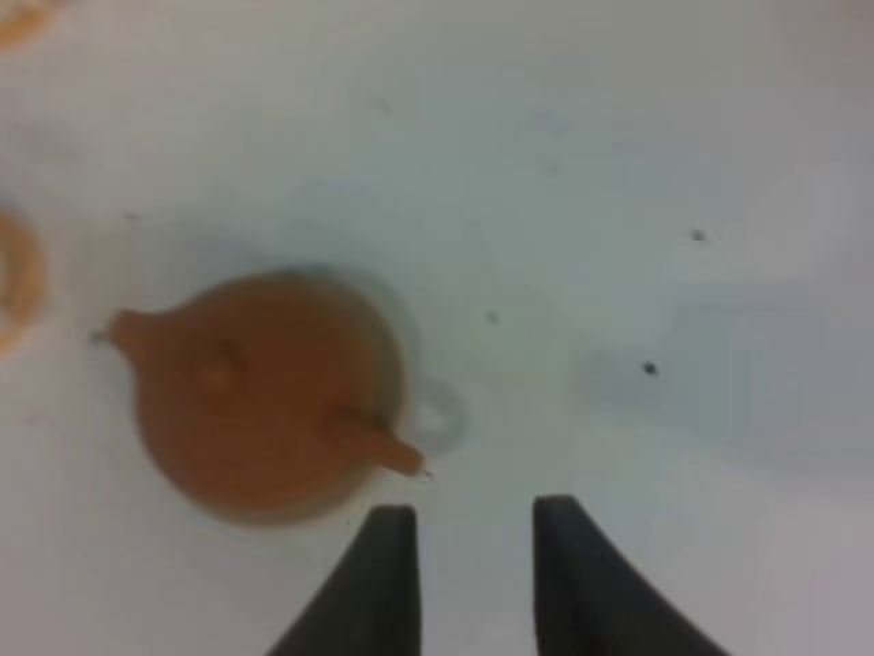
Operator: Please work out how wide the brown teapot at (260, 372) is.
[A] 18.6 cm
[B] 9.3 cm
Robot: B
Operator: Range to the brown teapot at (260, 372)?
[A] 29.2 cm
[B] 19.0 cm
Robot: A
